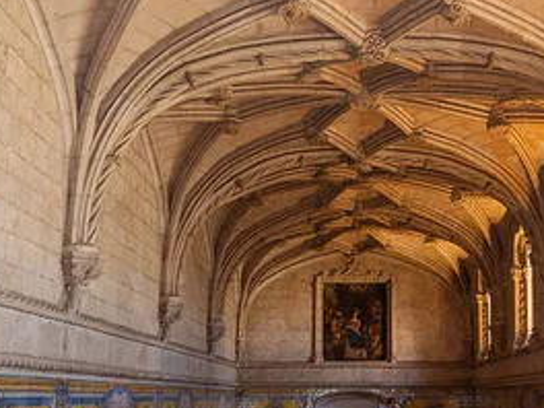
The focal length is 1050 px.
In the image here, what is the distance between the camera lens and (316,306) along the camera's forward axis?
31493mm

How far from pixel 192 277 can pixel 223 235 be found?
2889 mm

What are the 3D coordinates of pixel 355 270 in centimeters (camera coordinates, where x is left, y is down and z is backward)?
(-251, 201, -3160)

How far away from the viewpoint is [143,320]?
57.7 feet

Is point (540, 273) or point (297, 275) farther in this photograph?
point (297, 275)

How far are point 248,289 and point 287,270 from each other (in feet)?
5.62

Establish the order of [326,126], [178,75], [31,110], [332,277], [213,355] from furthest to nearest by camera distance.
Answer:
[332,277] → [213,355] → [326,126] → [178,75] → [31,110]

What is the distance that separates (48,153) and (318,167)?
9631 mm

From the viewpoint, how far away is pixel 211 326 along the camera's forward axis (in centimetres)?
2553

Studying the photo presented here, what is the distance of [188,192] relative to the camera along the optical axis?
1934cm

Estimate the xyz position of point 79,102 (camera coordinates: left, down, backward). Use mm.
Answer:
(2293, -1225, -13012)

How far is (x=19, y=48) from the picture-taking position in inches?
442

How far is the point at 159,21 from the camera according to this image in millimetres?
12859

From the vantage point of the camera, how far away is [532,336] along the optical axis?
66.6ft

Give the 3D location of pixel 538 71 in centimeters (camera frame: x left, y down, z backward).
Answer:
(-344, -172, -1336)

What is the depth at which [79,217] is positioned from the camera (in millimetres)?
12862

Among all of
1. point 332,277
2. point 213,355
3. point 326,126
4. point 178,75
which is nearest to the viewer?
point 178,75

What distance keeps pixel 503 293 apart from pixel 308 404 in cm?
870

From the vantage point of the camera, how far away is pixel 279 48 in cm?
1387

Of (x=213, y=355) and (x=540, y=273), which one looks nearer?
(x=540, y=273)

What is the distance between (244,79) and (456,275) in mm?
17404

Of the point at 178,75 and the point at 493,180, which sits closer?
the point at 178,75

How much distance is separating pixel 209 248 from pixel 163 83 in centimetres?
1146
